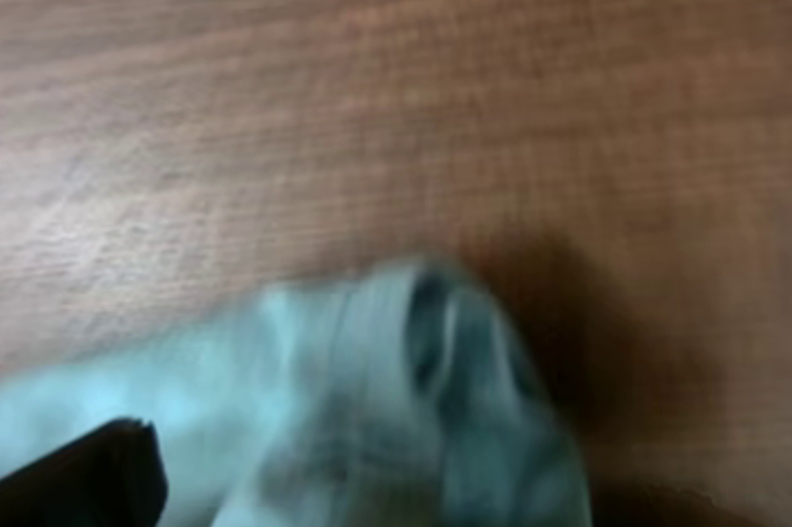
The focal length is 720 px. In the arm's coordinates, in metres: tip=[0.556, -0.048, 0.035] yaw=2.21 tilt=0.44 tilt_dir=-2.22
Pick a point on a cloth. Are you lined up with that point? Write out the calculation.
Cloth: pixel (441, 441)
Where the gripper would land: (505, 392)
Error right in the picture ≈ -0.010 m
Error up in the picture ≈ -0.009 m
Picture right, in the arm's axes = (cos(yaw), sin(yaw)) = (cos(2.21), sin(2.21)) = (-0.597, 0.803)
Picture up, in the arm's axes = (-sin(yaw), cos(yaw)) = (-0.803, -0.597)
Move = error right × picture right + error up × picture up = -0.010 × (-0.597, 0.803) + (-0.009) × (-0.803, -0.597) = (0.013, -0.003) m
New position = tip + move = (0.556, -0.048) + (0.013, -0.003) = (0.569, -0.051) m
Length of the move = √(0.013² + (-0.003)²) = 0.013 m
Lined up (within 0.02 m)? 0.013 < 0.02, so yes
